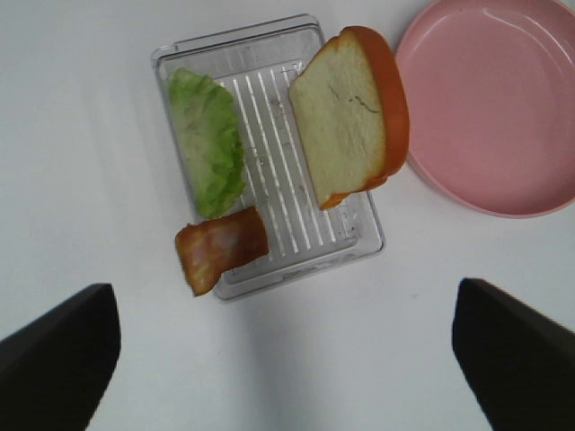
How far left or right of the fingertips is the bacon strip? 2.1 inches to the left or so.
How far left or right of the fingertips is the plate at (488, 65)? 7.6 inches to the right or so.
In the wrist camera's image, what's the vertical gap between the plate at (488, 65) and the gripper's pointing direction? Target offset 1.5 inches up.
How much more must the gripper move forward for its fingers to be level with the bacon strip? About 7.8 inches.
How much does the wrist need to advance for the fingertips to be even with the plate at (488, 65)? 12.8 inches in the pointing direction.
